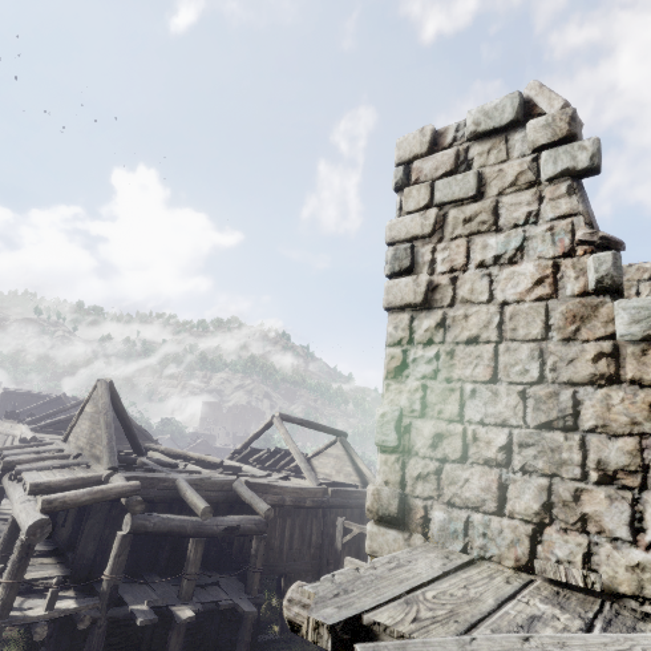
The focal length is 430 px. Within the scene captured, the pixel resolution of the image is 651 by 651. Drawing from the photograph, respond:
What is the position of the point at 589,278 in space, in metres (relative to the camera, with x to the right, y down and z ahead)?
(2.41, -0.43, 4.11)

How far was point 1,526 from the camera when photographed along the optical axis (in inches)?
616

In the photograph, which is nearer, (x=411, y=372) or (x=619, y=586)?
(x=619, y=586)

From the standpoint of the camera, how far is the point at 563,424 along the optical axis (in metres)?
3.95

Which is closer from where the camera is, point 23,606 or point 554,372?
point 554,372

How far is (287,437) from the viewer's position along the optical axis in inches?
857

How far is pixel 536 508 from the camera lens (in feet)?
12.8

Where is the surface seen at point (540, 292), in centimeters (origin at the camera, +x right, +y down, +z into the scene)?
(210, -32, 436)

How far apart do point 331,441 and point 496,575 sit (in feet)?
75.0

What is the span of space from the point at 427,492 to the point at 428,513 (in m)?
0.20

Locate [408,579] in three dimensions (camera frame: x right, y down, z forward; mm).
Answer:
(606, 1888, 3166)

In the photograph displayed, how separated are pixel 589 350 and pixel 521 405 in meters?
0.76

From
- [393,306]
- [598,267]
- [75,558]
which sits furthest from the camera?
[75,558]

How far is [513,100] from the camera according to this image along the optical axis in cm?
498

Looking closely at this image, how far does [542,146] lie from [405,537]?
4.33 m

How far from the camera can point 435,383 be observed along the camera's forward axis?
474 centimetres

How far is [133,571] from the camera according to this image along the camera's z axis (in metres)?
13.1

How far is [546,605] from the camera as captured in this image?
3.14m

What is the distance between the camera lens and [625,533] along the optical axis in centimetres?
351

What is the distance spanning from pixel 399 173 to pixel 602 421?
3.69 meters

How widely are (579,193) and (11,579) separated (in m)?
13.4

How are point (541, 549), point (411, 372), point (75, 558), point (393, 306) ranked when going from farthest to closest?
point (75, 558), point (393, 306), point (411, 372), point (541, 549)

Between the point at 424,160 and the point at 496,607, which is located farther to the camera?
the point at 424,160
